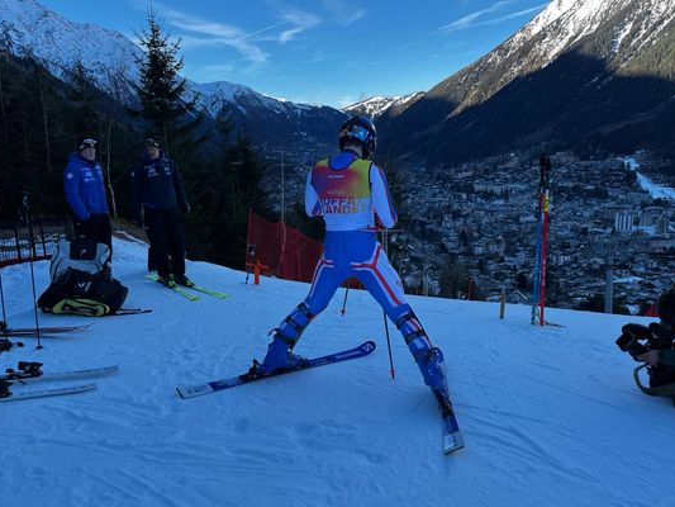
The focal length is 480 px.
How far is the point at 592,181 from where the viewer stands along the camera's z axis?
3015 inches

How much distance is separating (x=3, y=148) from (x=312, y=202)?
104 feet

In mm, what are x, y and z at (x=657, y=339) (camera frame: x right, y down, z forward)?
(2261, 604, 3446)

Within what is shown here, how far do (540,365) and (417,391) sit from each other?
144 centimetres

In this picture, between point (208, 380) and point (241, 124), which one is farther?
point (241, 124)

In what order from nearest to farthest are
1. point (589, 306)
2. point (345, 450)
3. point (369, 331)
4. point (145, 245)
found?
point (345, 450), point (369, 331), point (145, 245), point (589, 306)

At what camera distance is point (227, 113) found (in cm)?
3508

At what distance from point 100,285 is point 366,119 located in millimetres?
4449

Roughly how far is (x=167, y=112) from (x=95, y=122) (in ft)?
21.5

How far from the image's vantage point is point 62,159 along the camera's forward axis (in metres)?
28.3

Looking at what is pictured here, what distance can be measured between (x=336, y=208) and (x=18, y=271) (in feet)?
23.7

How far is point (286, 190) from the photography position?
42182 millimetres

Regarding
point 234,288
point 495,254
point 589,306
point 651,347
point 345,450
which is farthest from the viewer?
point 495,254

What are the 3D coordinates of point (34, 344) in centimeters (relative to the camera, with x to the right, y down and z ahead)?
(-325, 97, 500)

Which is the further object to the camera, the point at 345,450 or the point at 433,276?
the point at 433,276

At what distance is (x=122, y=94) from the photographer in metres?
31.6

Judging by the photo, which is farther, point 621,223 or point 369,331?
point 621,223

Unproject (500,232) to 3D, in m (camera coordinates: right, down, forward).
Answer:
(15.85, -2.04, 46.91)

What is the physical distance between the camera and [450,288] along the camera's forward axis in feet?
96.1

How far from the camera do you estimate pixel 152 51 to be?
22322mm

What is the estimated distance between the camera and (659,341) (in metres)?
3.43

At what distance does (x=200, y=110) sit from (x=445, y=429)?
2553 cm

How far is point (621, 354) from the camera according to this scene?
16.2 feet
